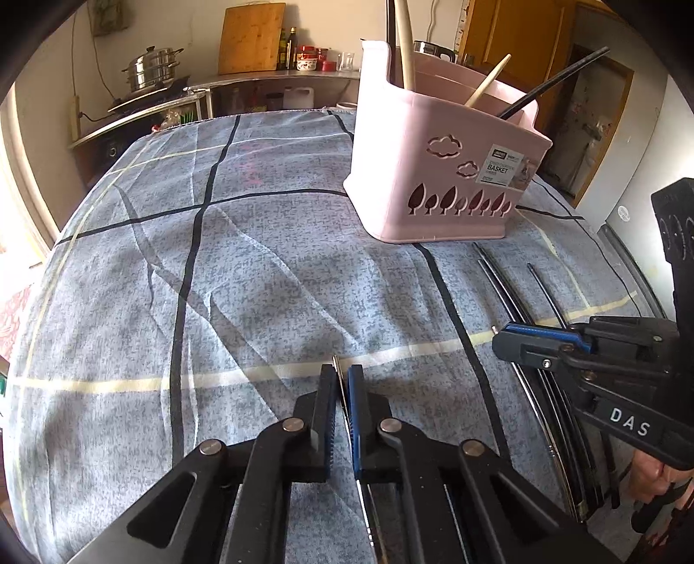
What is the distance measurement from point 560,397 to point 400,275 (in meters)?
0.141

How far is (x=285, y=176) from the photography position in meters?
0.225

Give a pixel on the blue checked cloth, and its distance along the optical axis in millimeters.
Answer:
(260, 282), 151 millimeters

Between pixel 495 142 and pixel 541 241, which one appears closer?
pixel 495 142

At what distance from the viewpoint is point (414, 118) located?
118 millimetres

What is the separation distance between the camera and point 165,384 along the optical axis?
0.109m

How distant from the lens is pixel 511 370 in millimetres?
135

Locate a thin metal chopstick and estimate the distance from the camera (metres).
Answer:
(336, 360), 0.130 metres

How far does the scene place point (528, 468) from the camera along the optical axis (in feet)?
0.328

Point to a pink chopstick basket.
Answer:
(433, 173)

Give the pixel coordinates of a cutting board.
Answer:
[251, 39]

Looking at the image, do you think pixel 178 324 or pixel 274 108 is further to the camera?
pixel 274 108

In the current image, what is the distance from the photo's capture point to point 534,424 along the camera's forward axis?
0.115 meters

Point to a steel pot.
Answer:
(152, 70)

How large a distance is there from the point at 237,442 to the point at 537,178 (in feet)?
1.867

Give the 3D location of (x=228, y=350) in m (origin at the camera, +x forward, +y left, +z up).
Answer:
(0.125, 0.058, -0.024)

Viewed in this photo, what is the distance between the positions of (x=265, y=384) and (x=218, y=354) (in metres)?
0.029

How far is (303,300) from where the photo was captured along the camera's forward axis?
14.8cm

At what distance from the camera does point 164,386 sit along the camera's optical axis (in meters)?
0.108

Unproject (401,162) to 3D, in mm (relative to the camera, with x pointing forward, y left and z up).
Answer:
(144, -35, 86)

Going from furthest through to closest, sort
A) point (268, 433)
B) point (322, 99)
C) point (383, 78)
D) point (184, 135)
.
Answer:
point (322, 99), point (184, 135), point (383, 78), point (268, 433)

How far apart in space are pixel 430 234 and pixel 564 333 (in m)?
0.125
